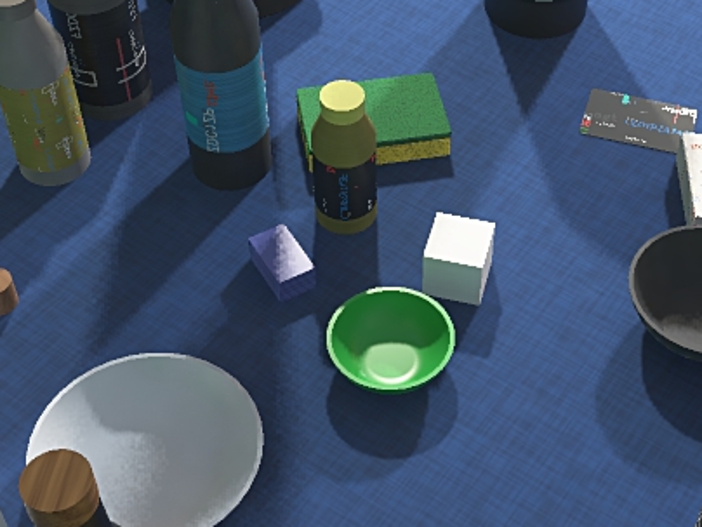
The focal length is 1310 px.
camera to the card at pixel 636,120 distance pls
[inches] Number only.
40.1
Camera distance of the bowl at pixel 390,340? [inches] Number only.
34.7
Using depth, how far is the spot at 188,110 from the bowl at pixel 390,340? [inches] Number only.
8.6
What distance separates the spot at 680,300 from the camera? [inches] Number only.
35.4
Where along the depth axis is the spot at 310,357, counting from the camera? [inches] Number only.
34.6
